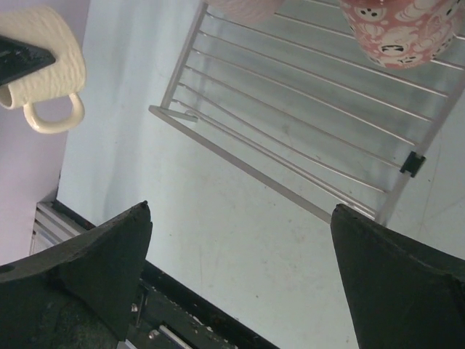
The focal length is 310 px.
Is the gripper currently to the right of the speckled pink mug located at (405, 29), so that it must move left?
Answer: No
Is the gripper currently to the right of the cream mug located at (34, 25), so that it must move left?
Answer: Yes
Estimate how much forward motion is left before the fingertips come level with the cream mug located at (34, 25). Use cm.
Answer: Estimated 24.4 cm.
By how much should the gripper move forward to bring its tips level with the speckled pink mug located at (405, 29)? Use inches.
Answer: About 5.1 in along the axis.
